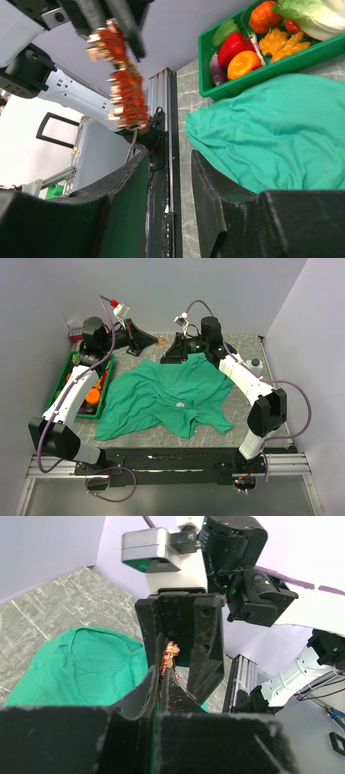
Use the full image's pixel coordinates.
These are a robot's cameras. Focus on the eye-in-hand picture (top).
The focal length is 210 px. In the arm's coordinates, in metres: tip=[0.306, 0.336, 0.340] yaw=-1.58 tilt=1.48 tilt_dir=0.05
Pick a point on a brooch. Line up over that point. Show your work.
Brooch: pixel (123, 80)
Going straight down, the gripper lands at: (282, 220)
Error right in the image ≈ 0.040 m (measured in the arm's xy plane; from this camera angle, the point appears left of the landing spot)
Error up in the image ≈ -0.015 m (measured in the arm's xy plane; from this camera angle, the point appears above the landing spot)
Image right, in the arm's axes = (cos(yaw), sin(yaw)) = (cos(-1.58), sin(-1.58)) = (-0.009, -1.000)
Image up, in the arm's axes = (-sin(yaw), cos(yaw)) = (1.000, -0.009)
Move = error right × image right + error up × image up = 0.040 × (-0.009, -1.000) + (-0.015) × (1.000, -0.009) = (-0.015, -0.040) m
Goal = tip + move = (0.306, 0.336) + (-0.015, -0.040) = (0.291, 0.296) m
Distance to move = √((-0.015)² + (-0.040)²) = 0.043 m
Already lined up (within 0.02 m)? 0.043 ≥ 0.02, so no
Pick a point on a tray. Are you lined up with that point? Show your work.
Tray: pixel (259, 77)
Going straight down, the gripper lands at: (282, 220)
Error right in the image ≈ 0.035 m (measured in the arm's xy plane; from this camera angle, the point appears left of the landing spot)
Error up in the image ≈ 0.290 m
Image right, in the arm's axes = (cos(yaw), sin(yaw)) = (cos(-1.58), sin(-1.58)) = (-0.009, -1.000)
Image up, in the arm's axes = (-sin(yaw), cos(yaw)) = (1.000, -0.009)
Move = error right × image right + error up × image up = 0.035 × (-0.009, -1.000) + 0.290 × (1.000, -0.009) = (0.290, -0.038) m
Goal = tip + move = (0.306, 0.336) + (0.290, -0.038) = (0.596, 0.298) m
Distance to move = √(0.290² + (-0.038)²) = 0.292 m
Lined up (within 0.02 m)? 0.292 ≥ 0.02, so no
